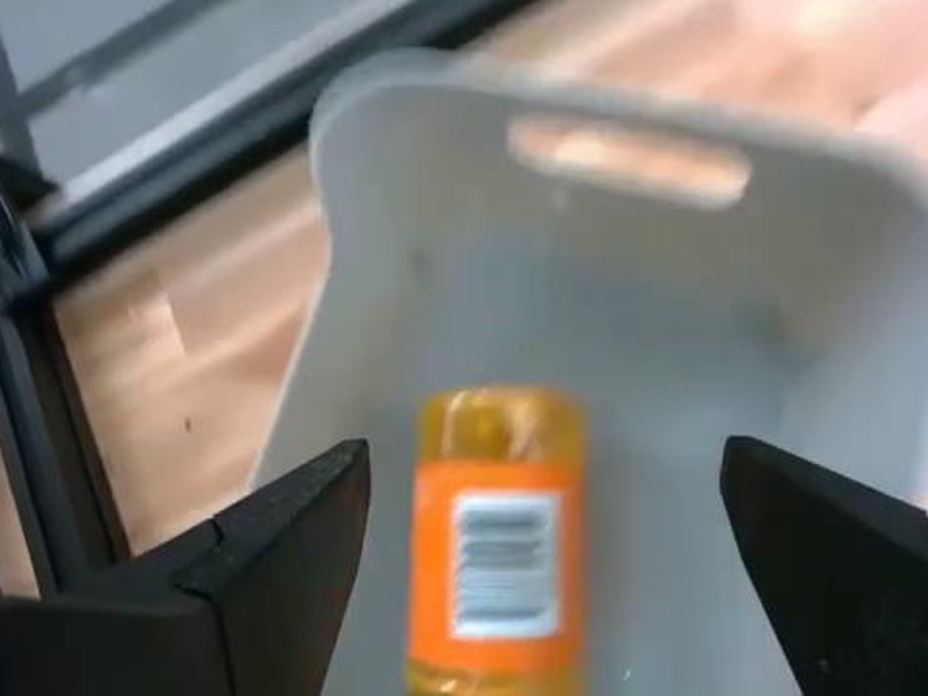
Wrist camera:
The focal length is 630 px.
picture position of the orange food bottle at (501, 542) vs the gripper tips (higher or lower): lower
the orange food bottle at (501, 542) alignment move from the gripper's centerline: 0.3 inches left, 1.3 inches down
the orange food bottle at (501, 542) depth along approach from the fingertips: 0.9 inches
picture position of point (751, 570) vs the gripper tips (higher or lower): lower
